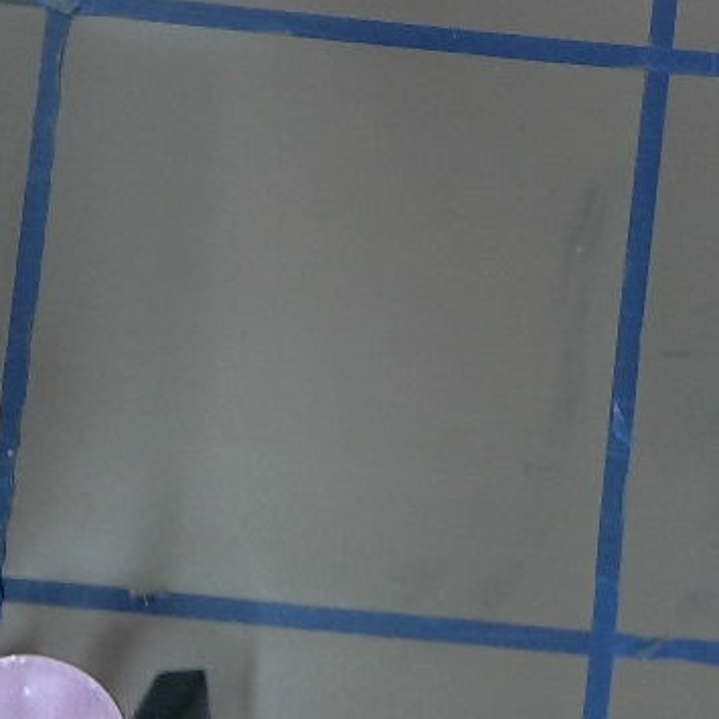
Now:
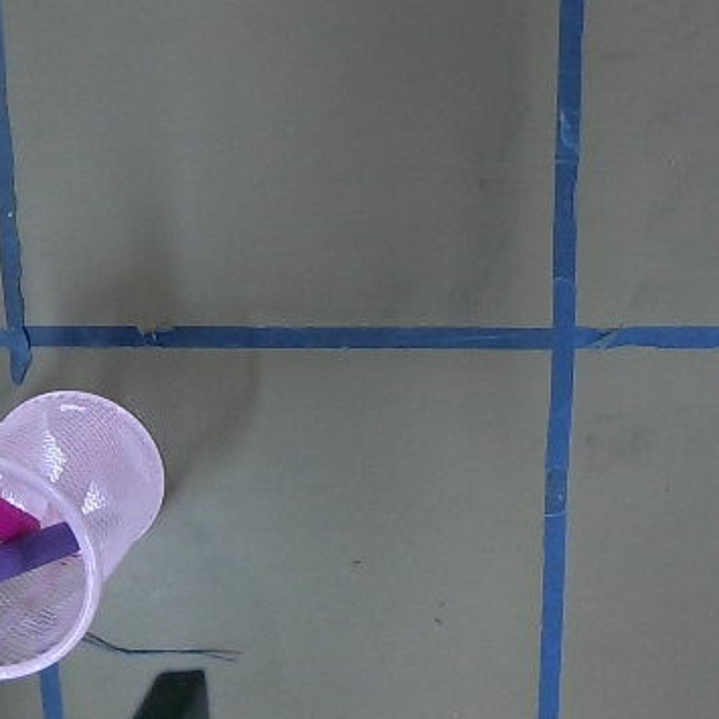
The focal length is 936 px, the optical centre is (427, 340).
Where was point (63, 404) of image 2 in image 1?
[27, 673]
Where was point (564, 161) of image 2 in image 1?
[614, 452]
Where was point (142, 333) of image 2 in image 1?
[133, 596]
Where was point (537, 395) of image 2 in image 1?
[568, 709]
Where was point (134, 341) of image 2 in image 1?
[122, 604]
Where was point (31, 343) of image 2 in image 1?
[4, 597]
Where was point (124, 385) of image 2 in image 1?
[101, 653]
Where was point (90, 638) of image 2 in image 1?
out of view
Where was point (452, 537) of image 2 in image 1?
out of view
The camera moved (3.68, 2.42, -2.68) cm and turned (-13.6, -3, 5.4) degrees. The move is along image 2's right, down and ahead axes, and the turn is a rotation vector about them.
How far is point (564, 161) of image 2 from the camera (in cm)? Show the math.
Match in image 1: (614, 452)
Lens distortion: small
Without the rotation = (614, 452) rotated by (13.6, 3, -5.4) degrees = (665, 208)
Disparity in x = 665 - 564 = 101 px
Pixels from centre = 665 - 427 = 238 px
Depth = (focal length * move right - pixels from centre * move ahead) / disparity = (936 * 3.68 - 238 * (-2.68)) / 101 = (3444.48 - (-637.84)) / 101 = 4082.32 / 101 = 40.4 cm
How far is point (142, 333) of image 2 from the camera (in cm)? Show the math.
Match in image 1: (133, 596)
Lens distortion: small
Without the rotation = (133, 596) rotated by (13.6, 3, -5.4) degrees = (210, 389)
Disparity in x = 210 - 142 = 68 px
Pixels from centre = 210 - 427 = -217 px
Depth = (focal length * move right - pixels from centre * move ahead) / disparity = (936 * 3.68 - (-217) * (-2.68)) / 68 = (3444.48 - 581.56) / 68 = 2862.92 / 68 = 42.1 cm
